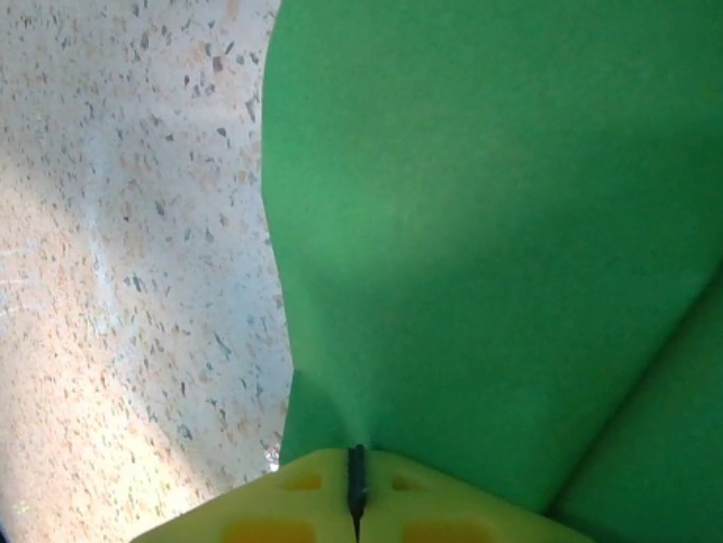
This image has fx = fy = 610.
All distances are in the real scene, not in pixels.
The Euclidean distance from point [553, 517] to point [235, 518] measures 4 cm.
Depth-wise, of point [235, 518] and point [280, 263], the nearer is point [235, 518].
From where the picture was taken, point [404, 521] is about 7 cm away.
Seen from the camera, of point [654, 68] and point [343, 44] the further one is point [343, 44].
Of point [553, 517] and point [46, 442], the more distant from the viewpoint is point [46, 442].
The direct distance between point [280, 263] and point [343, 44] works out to 4 cm.
